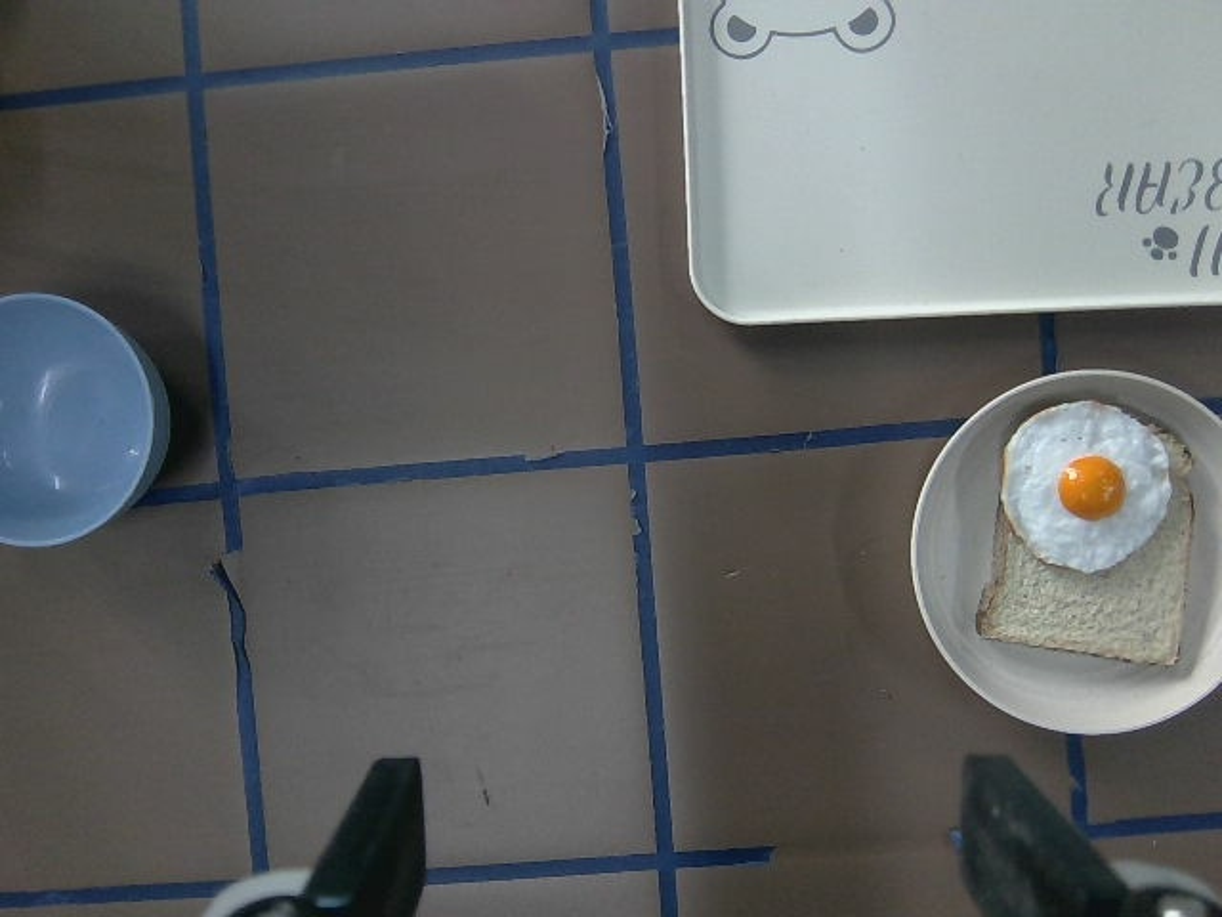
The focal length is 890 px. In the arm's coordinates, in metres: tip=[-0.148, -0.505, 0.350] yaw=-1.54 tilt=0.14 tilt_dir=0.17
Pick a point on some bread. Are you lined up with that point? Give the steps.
Bread: at (1121, 612)
Spot straight below the gripper: (656, 577)
Offset right in the image ≈ 0.256 m
Offset up in the image ≈ -0.023 m
Image right, in the arm's axes = (cos(yaw), sin(yaw)) = (cos(-1.54), sin(-1.54)) = (0.031, -1.000)
Image up, in the arm's axes = (-sin(yaw), cos(yaw)) = (1.000, 0.031)
Move = offset right × image right + offset up × image up = 0.256 × (0.031, -1.000) + (-0.023) × (1.000, 0.031) = (-0.015, -0.257) m
New position = tip + move = (-0.148, -0.505) + (-0.015, -0.257) = (-0.163, -0.762) m
Distance to move = √((-0.015)² + (-0.257)²) = 0.257 m
Lined up (within 0.02 m)? 0.257 ≥ 0.02, so no
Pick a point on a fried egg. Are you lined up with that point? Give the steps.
Fried egg: at (1083, 478)
Spot straight below the gripper: (656, 577)
Offset right in the image ≈ 0.228 m
Offset up in the image ≈ 0.052 m
Image right, in the arm's axes = (cos(yaw), sin(yaw)) = (cos(-1.54), sin(-1.54)) = (0.031, -1.000)
Image up, in the arm's axes = (-sin(yaw), cos(yaw)) = (1.000, 0.031)
Move = offset right × image right + offset up × image up = 0.228 × (0.031, -1.000) + 0.052 × (1.000, 0.031) = (0.059, -0.226) m
New position = tip + move = (-0.148, -0.505) + (0.059, -0.226) = (-0.089, -0.731) m
Distance to move = √(0.059² + (-0.226)²) = 0.234 m
Lined up (within 0.02 m)? 0.234 ≥ 0.02, so no
